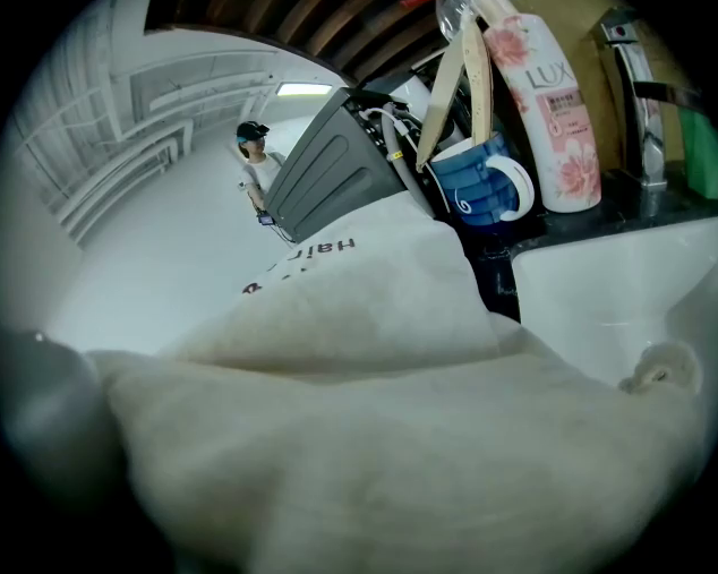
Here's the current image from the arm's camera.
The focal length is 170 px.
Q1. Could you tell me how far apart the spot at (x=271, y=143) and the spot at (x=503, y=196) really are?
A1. 291.2 centimeters.

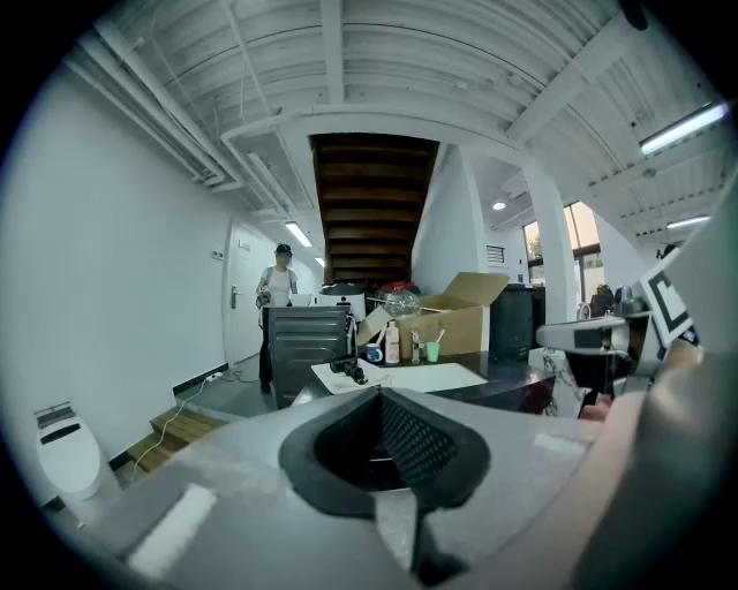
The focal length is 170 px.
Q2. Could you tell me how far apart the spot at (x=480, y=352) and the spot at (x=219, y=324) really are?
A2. 280.9 centimeters.

